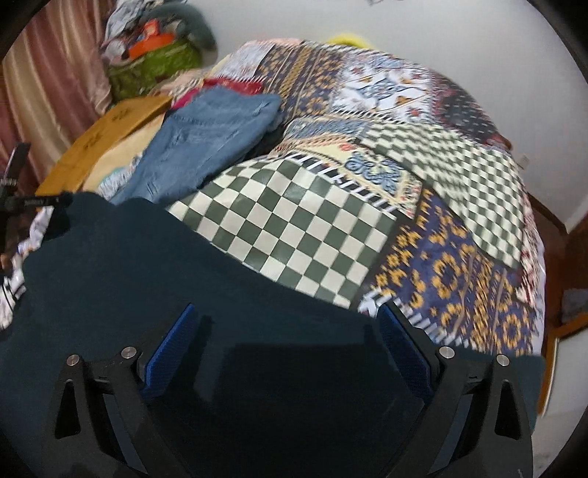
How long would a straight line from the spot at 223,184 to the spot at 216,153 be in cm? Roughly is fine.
About 12 centimetres, straight-line.
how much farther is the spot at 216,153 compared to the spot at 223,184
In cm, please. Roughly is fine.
My estimate is 9 centimetres.
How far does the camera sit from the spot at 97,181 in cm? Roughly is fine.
Somewhere near 31 centimetres.
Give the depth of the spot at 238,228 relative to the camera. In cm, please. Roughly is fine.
About 18 centimetres from the camera.
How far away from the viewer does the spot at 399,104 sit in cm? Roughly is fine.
It's about 33 centimetres away.
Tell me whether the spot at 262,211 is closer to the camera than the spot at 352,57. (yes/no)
Yes.
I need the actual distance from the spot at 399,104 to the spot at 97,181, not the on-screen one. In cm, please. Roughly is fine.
59 centimetres or so.
